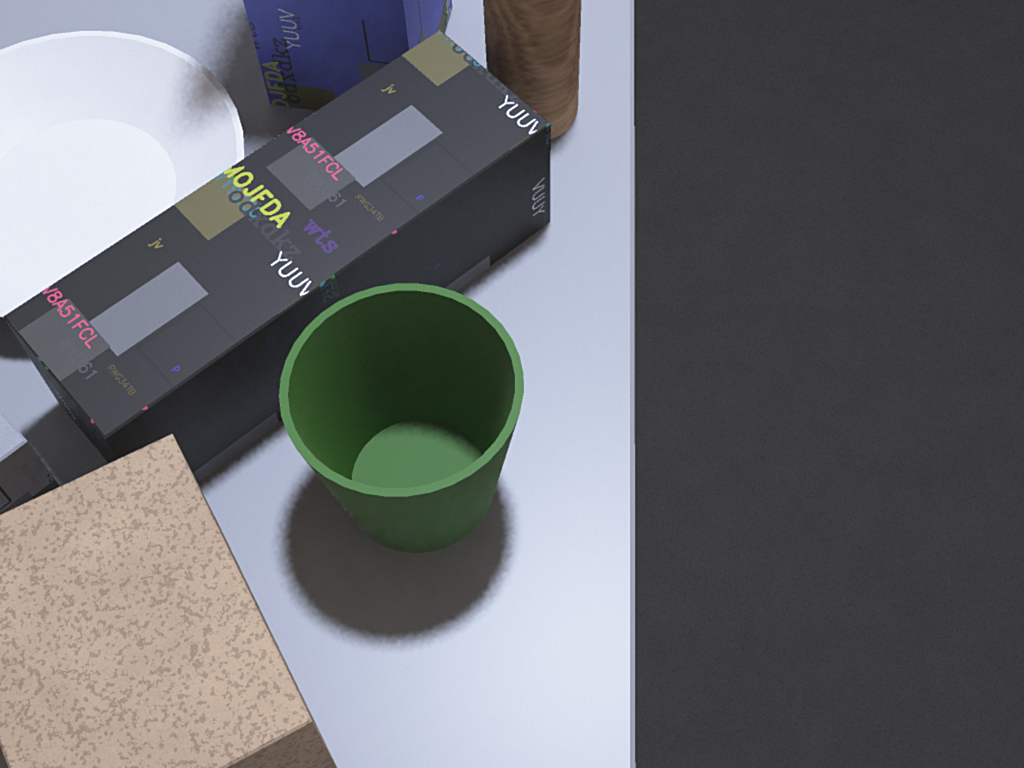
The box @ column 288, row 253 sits 50.3 cm from the camera.
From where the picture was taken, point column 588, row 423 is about 54.0 cm away.
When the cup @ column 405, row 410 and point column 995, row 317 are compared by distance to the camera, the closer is the cup @ column 405, row 410.
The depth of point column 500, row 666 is 49.2 cm.
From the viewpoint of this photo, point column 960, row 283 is 165.4 cm away.
